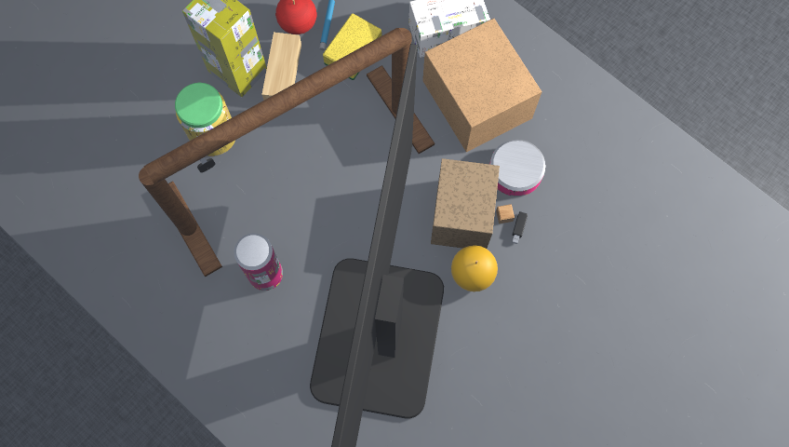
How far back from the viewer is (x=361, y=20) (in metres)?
1.446

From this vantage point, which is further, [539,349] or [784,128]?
[784,128]

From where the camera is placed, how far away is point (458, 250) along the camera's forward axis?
1367mm

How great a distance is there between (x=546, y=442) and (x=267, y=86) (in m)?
0.691

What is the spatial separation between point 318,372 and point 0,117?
662 mm

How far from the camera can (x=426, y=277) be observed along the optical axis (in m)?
1.344

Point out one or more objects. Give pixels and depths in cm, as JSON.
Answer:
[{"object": "jar", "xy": [201, 112], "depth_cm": 130.0}, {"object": "box", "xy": [464, 204], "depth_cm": 128.8}]

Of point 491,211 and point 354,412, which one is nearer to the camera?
point 354,412

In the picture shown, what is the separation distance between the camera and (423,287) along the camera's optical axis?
4.394 ft

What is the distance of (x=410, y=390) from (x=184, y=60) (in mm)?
651

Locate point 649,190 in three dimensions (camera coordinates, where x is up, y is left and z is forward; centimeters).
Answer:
(5.2, -40.0, 139.6)

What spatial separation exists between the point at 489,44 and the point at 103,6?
0.651 meters

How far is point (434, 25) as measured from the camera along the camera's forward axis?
1402mm

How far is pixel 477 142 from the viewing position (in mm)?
1401

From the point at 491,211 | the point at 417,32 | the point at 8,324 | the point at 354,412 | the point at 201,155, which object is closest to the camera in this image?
the point at 354,412

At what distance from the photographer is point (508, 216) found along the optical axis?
1360 millimetres

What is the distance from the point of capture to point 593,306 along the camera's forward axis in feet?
4.400

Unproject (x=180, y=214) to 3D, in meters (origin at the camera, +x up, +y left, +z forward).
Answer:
(0.013, 0.306, 1.273)
